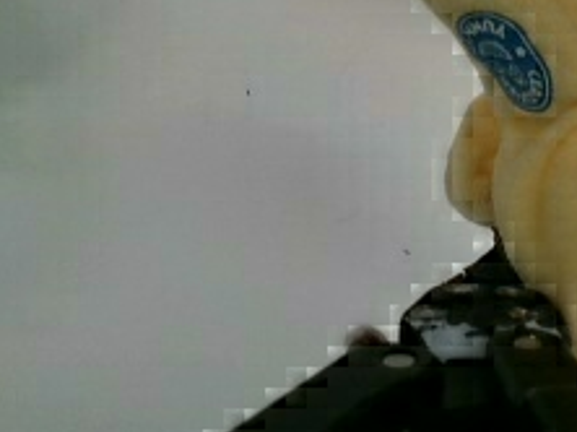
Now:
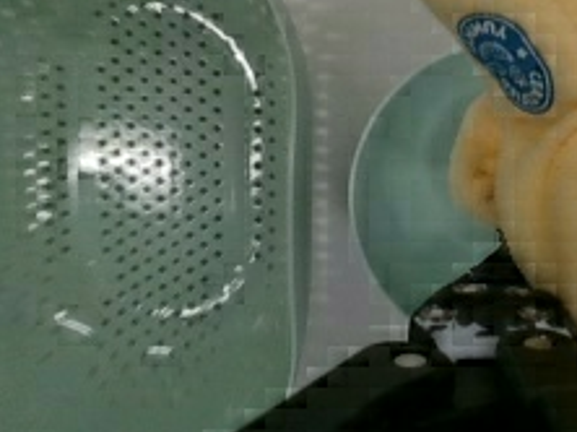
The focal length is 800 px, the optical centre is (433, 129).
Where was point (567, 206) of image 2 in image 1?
moved
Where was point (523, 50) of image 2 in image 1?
moved
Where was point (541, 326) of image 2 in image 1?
on the gripper
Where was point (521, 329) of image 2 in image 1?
on the gripper
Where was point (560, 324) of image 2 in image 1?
on the gripper
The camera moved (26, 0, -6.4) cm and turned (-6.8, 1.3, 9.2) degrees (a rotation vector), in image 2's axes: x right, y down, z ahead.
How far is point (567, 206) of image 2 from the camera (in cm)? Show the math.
In image 1: it moved, so can't triangulate
Estimated depth ≈ 13.1 cm
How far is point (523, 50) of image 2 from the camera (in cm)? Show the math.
In image 1: it moved, so can't triangulate
Estimated depth ≈ 13.7 cm
